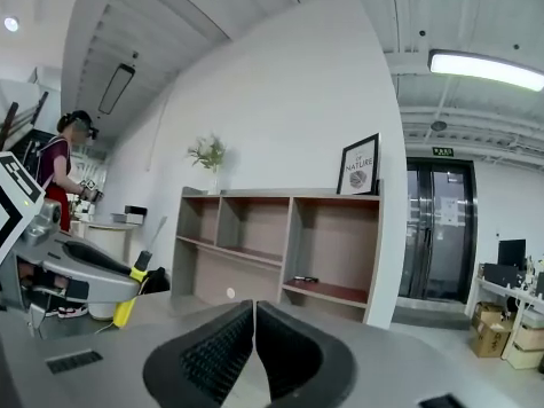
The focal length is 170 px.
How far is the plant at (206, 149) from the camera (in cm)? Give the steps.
Actual span ≈ 16.3 cm
Edges: (201, 164), (212, 134)
Apparent span = √((212 - 201)² + (164 - 134)²) = 32 px
Depth = focal length · actual span / apparent span = 170 · 16.3 / 32 = 86.6 cm
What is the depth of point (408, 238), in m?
2.312
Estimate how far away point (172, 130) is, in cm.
144.6
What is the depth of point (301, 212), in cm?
61.0
